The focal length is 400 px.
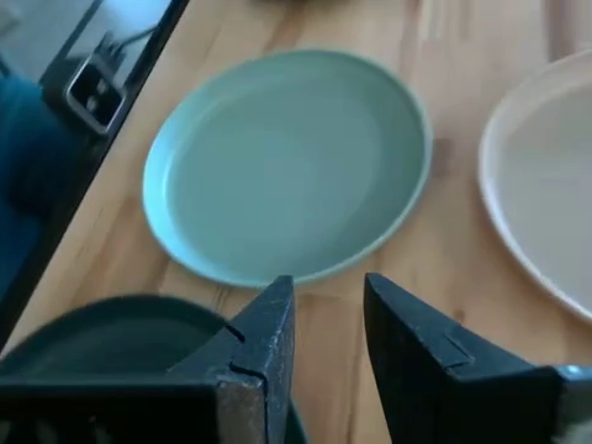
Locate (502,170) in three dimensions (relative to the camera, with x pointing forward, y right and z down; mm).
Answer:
(234, 120, -30)

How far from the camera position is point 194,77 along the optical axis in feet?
1.12

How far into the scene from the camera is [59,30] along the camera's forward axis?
487 millimetres

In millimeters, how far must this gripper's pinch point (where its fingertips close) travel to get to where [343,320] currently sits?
113

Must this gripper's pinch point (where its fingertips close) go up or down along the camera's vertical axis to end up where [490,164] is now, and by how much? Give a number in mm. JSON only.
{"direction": "up", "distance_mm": 51}

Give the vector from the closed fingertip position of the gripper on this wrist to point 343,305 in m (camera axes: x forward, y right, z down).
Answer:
(0.110, 0.017, 0.027)

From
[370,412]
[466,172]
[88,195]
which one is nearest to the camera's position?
[370,412]

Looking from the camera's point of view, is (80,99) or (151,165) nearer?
(151,165)

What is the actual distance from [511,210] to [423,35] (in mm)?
164

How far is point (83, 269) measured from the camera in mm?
271

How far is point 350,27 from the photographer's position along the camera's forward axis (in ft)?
1.09

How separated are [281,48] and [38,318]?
273mm

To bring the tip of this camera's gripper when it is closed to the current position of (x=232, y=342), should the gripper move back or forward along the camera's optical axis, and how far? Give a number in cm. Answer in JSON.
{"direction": "back", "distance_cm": 4.2}

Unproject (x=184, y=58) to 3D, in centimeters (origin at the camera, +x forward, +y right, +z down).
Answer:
(35.7, -10.0, -14.7)

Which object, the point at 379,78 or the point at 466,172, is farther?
the point at 379,78

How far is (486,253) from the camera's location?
0.22 metres

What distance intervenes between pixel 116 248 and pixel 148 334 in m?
0.08

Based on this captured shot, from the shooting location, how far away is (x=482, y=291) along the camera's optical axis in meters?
0.21

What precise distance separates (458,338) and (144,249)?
23.5 cm

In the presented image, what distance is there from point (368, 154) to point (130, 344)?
0.18 m

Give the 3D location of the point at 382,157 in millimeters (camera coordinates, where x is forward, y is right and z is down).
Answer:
(257, 55, -41)

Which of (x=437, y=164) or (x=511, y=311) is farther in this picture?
(x=437, y=164)

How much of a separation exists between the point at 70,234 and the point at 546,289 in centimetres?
30.0

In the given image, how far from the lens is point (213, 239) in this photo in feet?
0.83

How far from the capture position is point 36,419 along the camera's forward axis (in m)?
0.04

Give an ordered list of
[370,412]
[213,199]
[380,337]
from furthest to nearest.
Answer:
[213,199] > [370,412] > [380,337]

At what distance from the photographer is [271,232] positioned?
0.25 m
